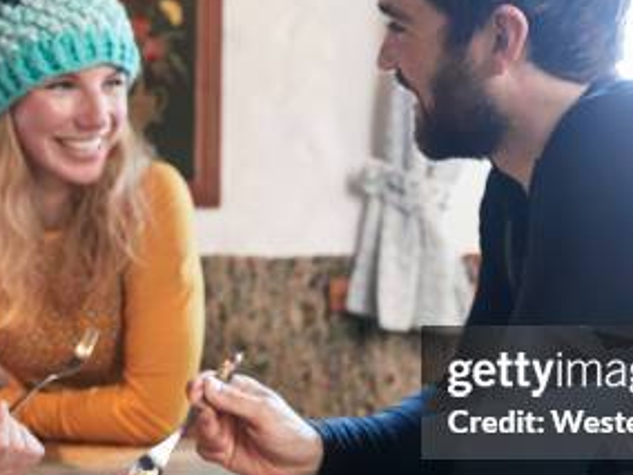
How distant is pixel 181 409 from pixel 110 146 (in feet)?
1.57

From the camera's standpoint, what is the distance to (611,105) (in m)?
0.99

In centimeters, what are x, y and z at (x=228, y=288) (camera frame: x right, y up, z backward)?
(-20, -12, -228)

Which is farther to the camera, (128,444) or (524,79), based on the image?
(128,444)

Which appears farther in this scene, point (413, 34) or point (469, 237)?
point (469, 237)

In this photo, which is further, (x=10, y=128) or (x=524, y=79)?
(x=10, y=128)

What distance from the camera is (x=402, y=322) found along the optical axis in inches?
84.1

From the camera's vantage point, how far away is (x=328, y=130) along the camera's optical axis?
228cm

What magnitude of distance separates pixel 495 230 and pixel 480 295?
0.09 m

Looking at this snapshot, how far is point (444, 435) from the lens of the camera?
113cm

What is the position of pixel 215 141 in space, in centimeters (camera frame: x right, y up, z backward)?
(-23, 22, -230)

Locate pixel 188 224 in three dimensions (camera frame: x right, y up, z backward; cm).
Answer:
(-22, 2, -173)

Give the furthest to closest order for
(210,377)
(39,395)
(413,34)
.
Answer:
(39,395), (413,34), (210,377)

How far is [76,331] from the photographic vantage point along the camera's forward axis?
1699 mm

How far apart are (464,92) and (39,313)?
0.87 m

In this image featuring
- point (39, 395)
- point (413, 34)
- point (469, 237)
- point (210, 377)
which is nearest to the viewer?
point (210, 377)

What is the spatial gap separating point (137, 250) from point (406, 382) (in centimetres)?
79

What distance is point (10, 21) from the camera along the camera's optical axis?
5.33ft

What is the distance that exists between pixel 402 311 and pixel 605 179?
47.5 inches

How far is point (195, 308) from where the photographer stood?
1.66 m

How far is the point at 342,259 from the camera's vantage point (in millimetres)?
2246

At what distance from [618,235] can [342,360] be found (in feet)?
4.36

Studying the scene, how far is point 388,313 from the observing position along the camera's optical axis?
6.99 ft
